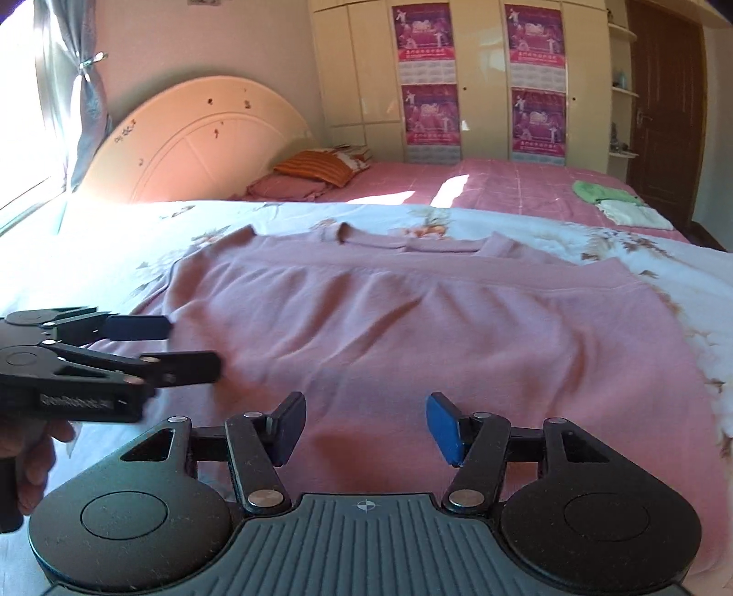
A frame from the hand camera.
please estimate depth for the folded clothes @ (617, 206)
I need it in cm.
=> 99.7 cm
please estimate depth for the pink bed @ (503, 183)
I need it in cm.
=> 130.1 cm
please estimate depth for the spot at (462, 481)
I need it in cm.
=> 6.4 cm
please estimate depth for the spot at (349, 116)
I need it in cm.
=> 219.2 cm
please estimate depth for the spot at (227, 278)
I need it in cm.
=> 32.7 cm
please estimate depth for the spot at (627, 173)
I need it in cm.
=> 202.4 cm
